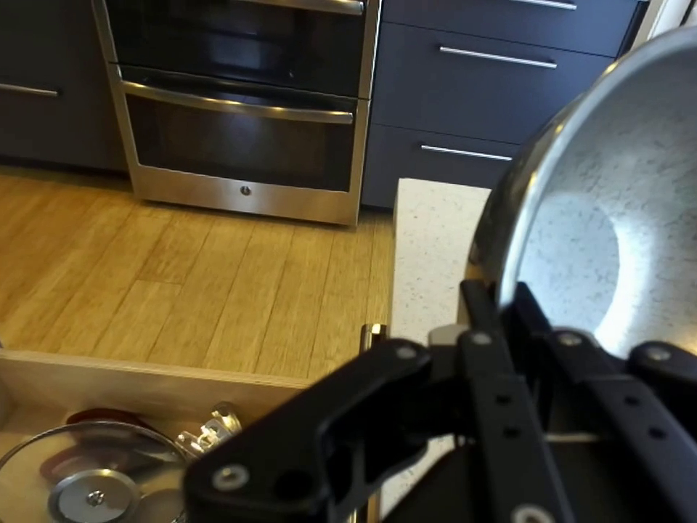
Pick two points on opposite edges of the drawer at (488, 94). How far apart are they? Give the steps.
True size ≈ 29.0 cm
Edges: (482, 139), (497, 40)
Size in the image = √((497 - 482)² + (139 - 40)²) = 100 px
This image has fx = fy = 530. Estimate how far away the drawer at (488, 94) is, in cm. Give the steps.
Depth = focal length · true size / size in the image = 530 · 29.0 / 100 = 153.7 cm
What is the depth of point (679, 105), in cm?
18.4
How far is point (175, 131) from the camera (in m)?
1.65
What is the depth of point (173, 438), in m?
0.58
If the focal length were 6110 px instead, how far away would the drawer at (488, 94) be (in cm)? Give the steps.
Depth = focal length · true size / size in the image = 6110 · 29.0 / 100 = 1771.9 cm
